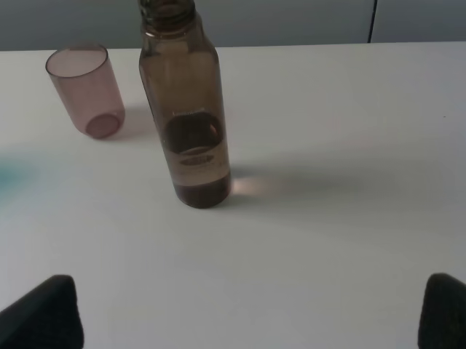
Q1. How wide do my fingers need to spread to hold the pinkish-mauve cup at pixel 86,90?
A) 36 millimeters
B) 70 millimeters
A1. B

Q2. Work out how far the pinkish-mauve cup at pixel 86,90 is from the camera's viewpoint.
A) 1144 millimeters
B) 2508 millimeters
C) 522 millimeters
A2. C

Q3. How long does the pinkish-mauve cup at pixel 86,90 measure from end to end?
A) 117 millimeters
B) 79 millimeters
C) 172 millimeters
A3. A

